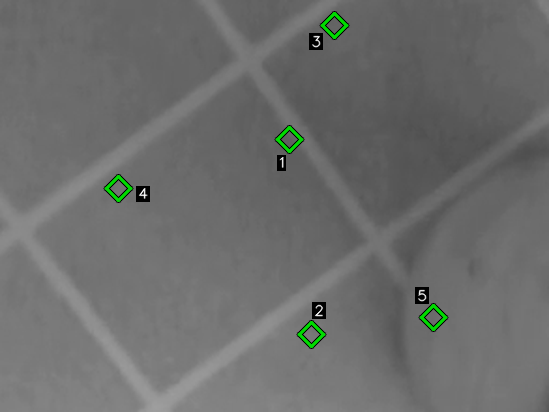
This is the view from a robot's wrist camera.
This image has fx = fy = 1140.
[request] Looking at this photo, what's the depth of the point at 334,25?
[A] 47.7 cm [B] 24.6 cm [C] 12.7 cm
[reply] B
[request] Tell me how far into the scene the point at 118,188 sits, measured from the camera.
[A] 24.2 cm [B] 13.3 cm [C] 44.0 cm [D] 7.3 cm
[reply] A
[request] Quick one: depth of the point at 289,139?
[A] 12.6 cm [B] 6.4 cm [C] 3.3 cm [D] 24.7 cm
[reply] D
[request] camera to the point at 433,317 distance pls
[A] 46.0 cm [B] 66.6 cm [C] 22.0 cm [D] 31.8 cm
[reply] C
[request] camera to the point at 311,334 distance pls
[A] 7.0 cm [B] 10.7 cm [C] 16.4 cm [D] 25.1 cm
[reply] D
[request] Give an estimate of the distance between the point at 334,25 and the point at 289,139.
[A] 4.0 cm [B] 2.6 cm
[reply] B
